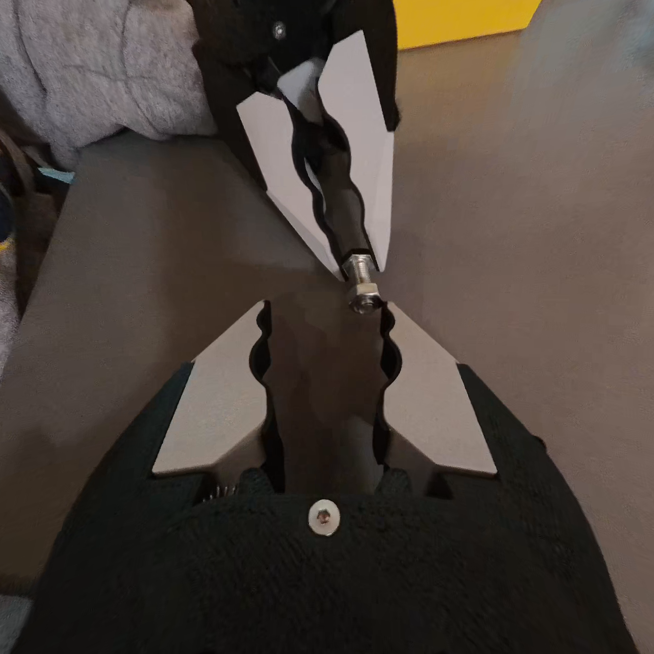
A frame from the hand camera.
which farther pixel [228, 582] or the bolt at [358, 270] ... the bolt at [358, 270]
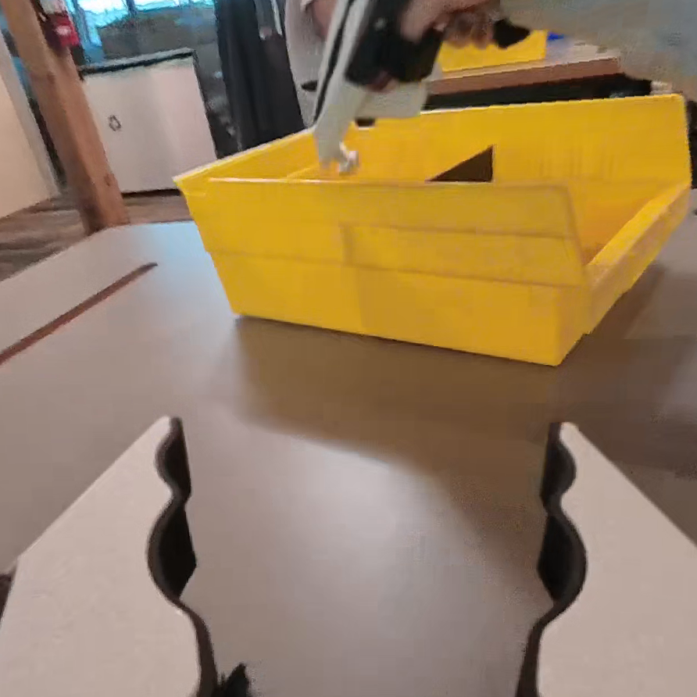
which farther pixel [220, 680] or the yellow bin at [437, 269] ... the yellow bin at [437, 269]
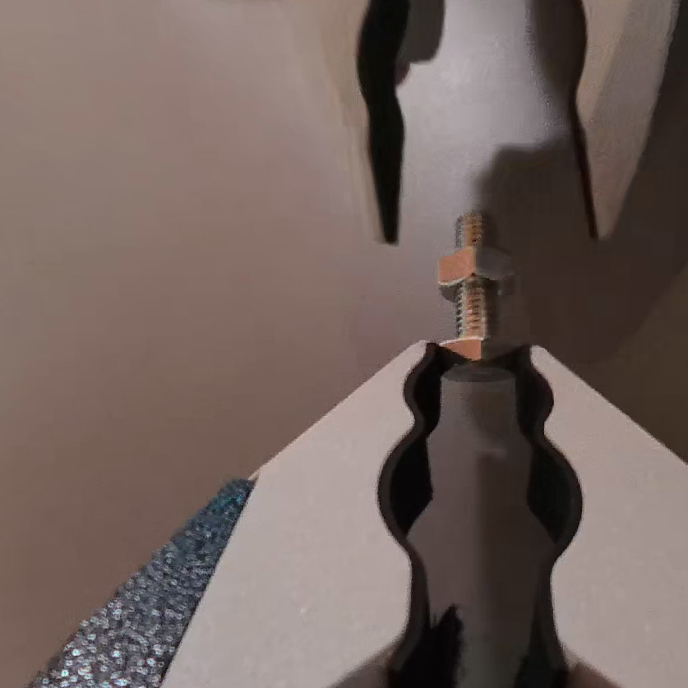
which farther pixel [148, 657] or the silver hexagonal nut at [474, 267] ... the silver hexagonal nut at [474, 267]
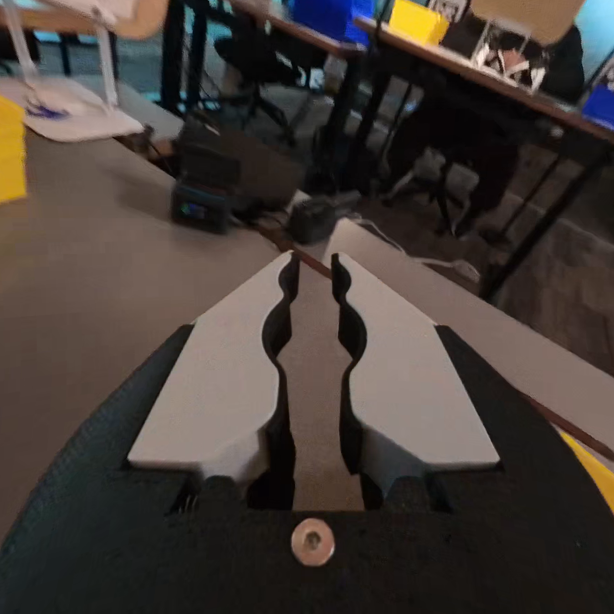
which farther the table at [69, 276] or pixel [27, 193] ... pixel [27, 193]
